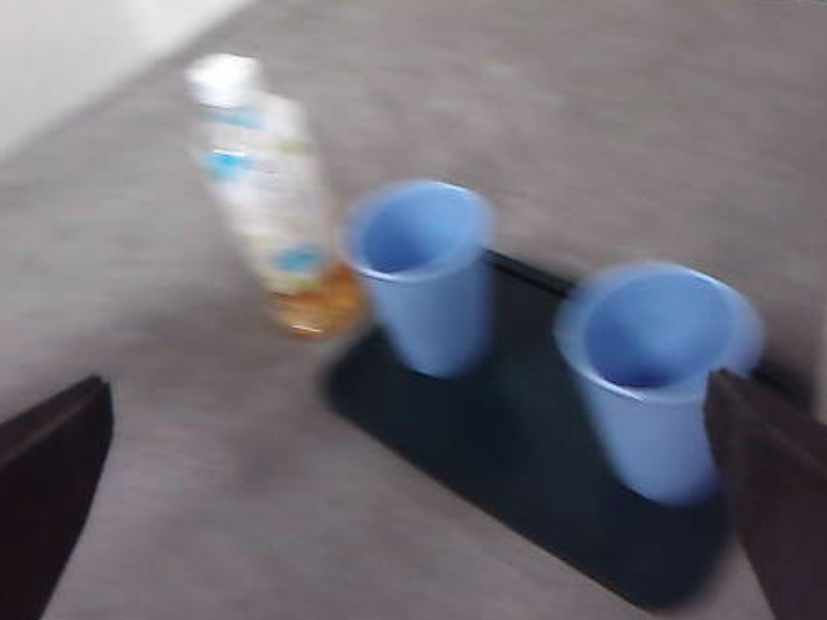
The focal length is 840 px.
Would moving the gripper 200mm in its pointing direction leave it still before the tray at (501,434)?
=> Yes.
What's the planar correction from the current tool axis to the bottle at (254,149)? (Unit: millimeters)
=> Left 91mm, down 80mm.
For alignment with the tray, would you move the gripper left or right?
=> Right.
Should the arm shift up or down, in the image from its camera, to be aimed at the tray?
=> Down.
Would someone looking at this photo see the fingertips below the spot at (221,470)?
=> No.
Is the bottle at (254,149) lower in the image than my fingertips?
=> No.
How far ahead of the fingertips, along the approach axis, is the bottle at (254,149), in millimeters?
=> 368mm.
